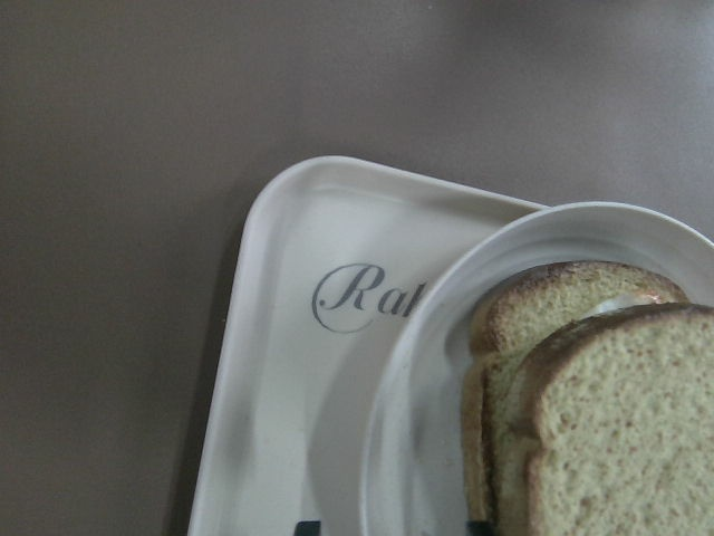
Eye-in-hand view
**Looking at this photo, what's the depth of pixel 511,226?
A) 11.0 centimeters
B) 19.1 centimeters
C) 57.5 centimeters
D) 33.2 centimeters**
B) 19.1 centimeters

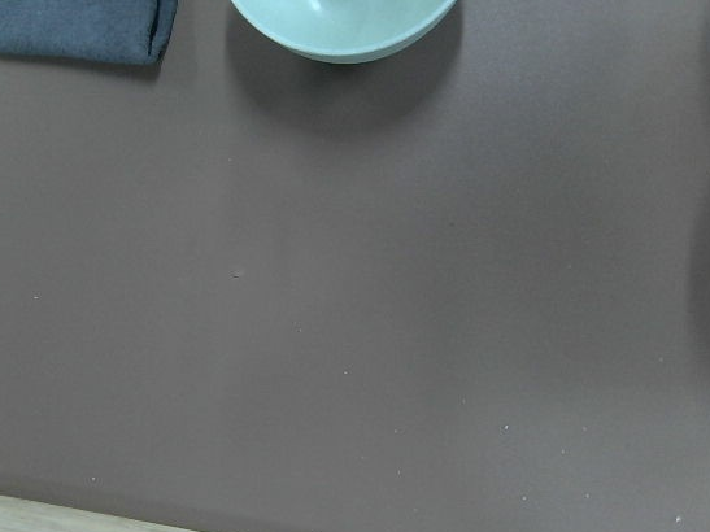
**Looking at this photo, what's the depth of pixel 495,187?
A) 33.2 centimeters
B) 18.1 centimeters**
A) 33.2 centimeters

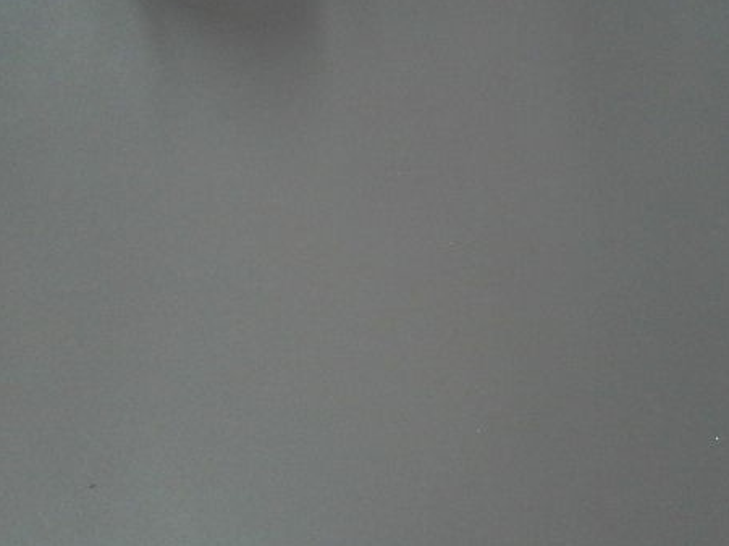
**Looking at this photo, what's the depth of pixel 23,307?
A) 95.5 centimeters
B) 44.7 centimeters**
B) 44.7 centimeters

